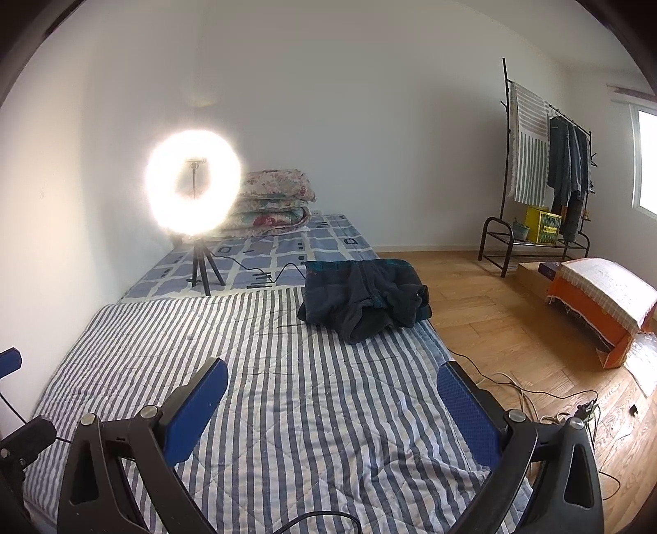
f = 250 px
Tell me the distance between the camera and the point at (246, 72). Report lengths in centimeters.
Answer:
127.2 cm
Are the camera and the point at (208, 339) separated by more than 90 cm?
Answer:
no
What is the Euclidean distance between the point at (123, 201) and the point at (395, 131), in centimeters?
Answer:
181.2 cm
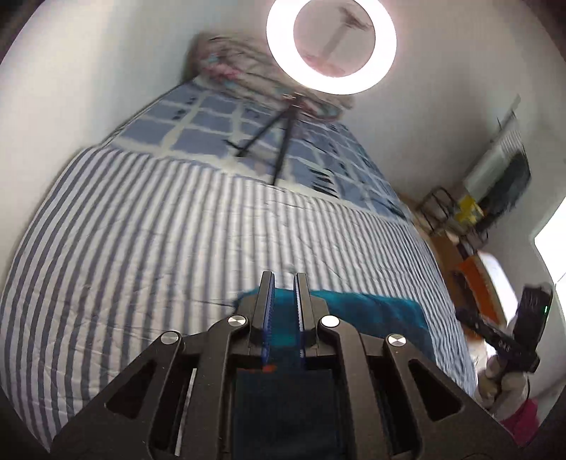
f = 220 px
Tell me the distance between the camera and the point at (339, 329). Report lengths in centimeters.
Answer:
7.2 cm
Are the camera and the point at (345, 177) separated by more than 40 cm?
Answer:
yes
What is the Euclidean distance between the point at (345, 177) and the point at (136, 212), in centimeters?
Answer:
65.7 cm
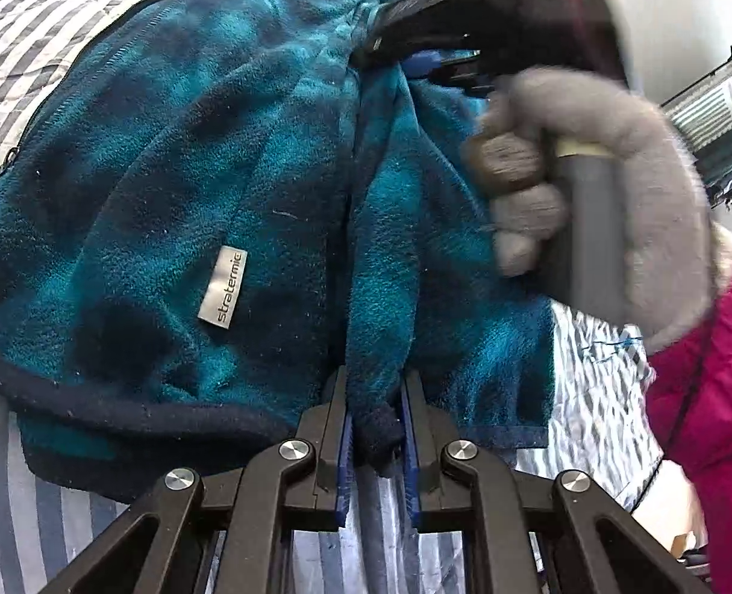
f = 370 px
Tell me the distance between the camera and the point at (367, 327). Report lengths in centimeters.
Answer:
12.0 cm
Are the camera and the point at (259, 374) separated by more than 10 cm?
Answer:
yes
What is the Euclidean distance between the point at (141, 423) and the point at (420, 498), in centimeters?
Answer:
7.8 cm
